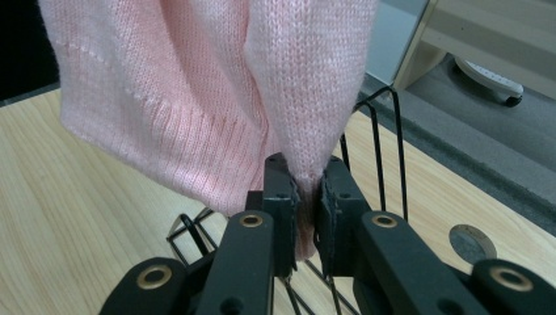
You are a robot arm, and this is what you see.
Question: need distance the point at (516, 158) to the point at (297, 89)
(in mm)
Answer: 1545 mm.

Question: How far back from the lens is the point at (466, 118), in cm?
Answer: 137.8 cm.

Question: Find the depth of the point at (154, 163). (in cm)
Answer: 13.3 cm.

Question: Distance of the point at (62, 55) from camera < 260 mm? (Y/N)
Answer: Y.

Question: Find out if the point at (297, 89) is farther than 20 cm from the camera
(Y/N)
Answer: N.

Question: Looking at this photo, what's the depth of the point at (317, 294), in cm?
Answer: 27.0 cm.

